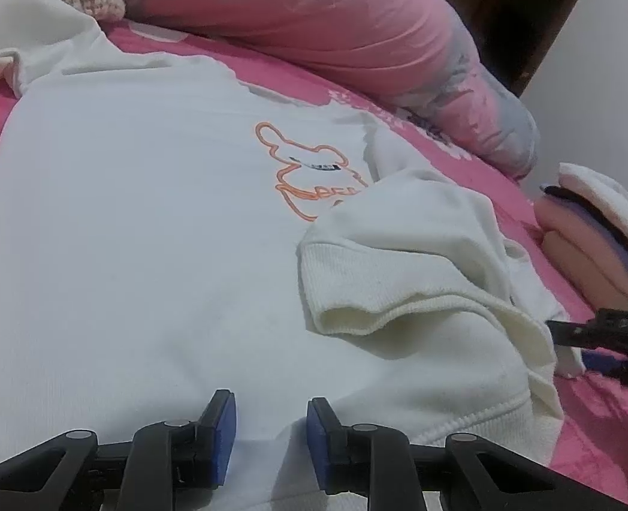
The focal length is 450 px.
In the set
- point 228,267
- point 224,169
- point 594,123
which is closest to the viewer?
point 228,267

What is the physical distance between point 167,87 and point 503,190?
2.412 feet

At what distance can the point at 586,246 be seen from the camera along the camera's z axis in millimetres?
607

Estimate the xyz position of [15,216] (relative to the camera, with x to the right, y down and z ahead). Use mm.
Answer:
(-127, -20, 163)

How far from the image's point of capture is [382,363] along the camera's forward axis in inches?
7.54

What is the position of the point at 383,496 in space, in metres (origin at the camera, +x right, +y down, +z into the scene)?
(0.013, 0.042, 0.072)

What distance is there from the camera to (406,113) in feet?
3.07

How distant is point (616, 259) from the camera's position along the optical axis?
55.1cm

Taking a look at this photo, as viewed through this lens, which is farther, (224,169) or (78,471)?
(224,169)

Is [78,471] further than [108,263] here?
No

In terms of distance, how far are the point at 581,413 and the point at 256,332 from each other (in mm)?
262

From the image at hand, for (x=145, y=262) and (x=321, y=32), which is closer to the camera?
(x=145, y=262)

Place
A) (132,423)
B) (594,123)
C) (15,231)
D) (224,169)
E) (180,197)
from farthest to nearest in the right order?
(594,123) > (224,169) > (180,197) > (15,231) > (132,423)

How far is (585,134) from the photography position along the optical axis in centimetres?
159.3

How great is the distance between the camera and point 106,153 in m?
0.24

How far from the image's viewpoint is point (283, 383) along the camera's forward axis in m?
0.16

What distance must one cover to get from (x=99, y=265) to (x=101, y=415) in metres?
0.07

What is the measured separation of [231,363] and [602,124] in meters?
1.92

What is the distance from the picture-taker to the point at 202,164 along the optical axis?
0.28 m

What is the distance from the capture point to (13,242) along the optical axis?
0.498 feet

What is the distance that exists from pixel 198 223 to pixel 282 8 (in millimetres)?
557

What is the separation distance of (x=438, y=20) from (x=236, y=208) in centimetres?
74.8

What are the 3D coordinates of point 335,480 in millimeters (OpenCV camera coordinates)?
(6, 53, 98)
